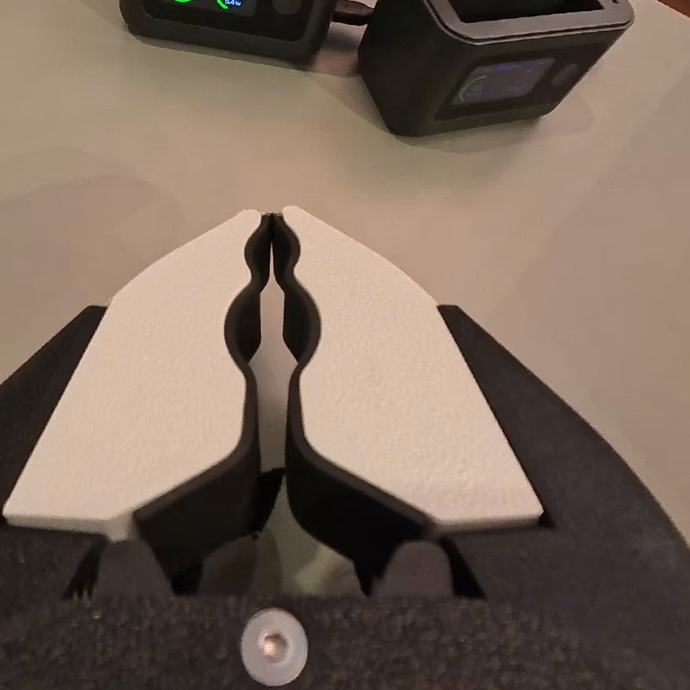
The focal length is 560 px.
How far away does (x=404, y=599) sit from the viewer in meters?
0.06

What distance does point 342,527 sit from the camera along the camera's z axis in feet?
0.25

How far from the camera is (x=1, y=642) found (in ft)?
0.17

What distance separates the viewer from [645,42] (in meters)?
0.26

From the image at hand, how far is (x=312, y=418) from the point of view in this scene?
7.8cm

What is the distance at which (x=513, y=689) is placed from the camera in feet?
0.18

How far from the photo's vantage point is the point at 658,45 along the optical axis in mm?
264

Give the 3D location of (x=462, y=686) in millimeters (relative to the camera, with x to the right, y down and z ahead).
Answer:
(9, 27, 54)

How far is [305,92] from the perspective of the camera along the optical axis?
7.72 inches

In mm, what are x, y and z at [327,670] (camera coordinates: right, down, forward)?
(-2, 27, 54)

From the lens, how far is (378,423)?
0.08m
